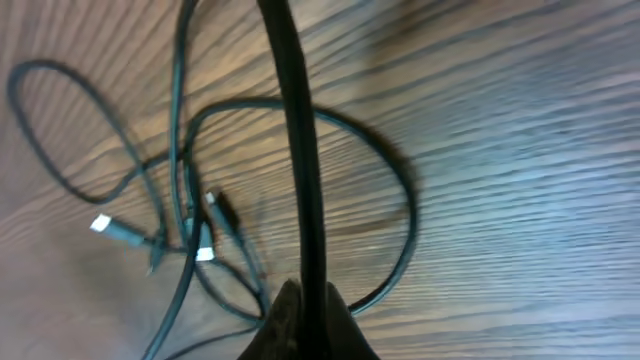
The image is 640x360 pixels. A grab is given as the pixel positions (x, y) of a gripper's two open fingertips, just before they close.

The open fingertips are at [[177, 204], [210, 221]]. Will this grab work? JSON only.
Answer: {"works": false, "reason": "slips"}

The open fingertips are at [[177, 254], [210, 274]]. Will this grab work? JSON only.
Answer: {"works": true}

